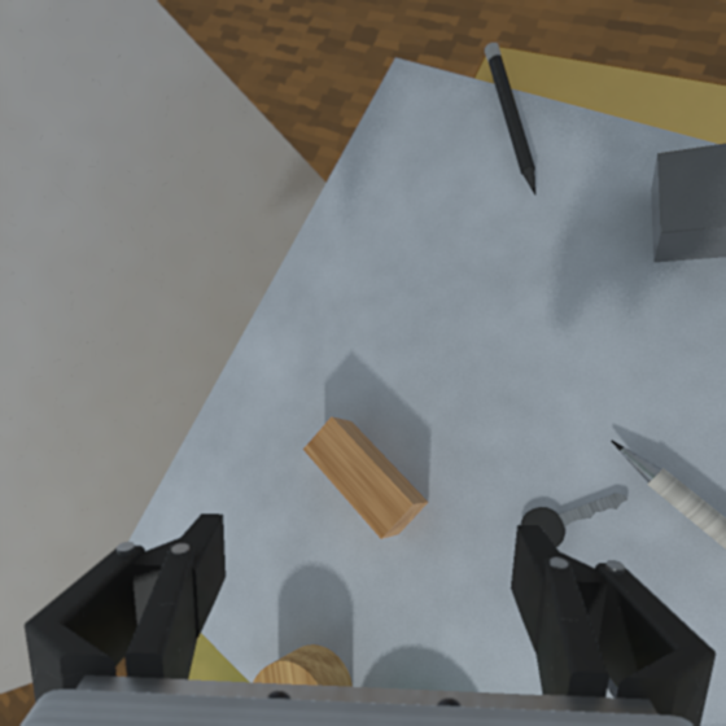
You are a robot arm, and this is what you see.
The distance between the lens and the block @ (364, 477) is 253mm.
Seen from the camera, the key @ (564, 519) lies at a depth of 238mm.
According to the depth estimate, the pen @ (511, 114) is 277mm from the camera.
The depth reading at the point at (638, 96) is 265mm.
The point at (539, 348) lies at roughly 258mm from the camera.
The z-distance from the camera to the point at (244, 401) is 316mm.
